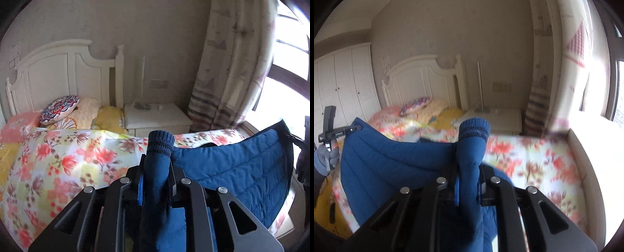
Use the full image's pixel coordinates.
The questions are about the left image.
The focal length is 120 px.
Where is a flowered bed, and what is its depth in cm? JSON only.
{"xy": [68, 161], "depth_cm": 26.7}
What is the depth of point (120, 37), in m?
0.75
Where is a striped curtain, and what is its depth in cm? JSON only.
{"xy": [223, 87], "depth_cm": 76.7}
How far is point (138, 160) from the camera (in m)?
0.38
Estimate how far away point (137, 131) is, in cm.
84.1
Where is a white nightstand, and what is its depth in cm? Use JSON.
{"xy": [155, 118], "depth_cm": 92.3}
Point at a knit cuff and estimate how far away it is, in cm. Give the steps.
Pixel: (160, 142)
Endpoints: (159, 153), (162, 130)
Span in the image = sqrt((162 - 159)^2 + (153 - 130)^2) = 23 px
Actual span: about 2.1 cm
Distance = focal length * actual span / span in the image = 120 * 2.1 / 23 = 11.0 cm
